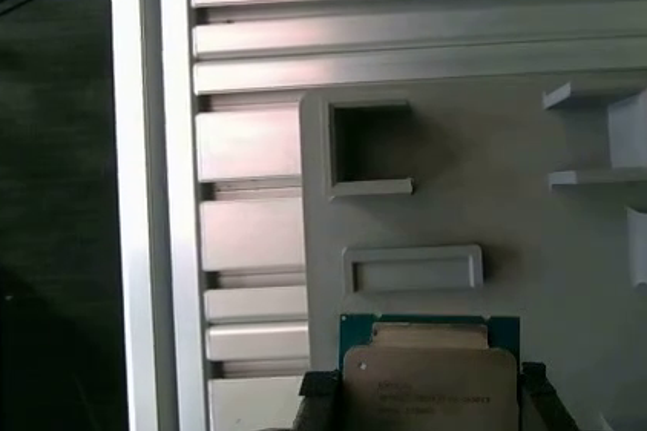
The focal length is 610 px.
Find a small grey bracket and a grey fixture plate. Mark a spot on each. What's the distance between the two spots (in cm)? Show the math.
Small grey bracket: at (627, 141), depth: about 24.9 cm
Grey fixture plate: at (624, 348), depth: about 26.3 cm
Offset across the image: about 9.0 cm
Depth offset = 26.3 - 24.9 = 1.4 cm
Straight-line distance = sqrt(offset across the image^2 + depth offset^2) = sqrt(9.0^2 + 1.4^2) = 9.1 cm
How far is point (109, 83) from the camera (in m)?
1.140
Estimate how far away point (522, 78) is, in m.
0.269
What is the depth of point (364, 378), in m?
0.148
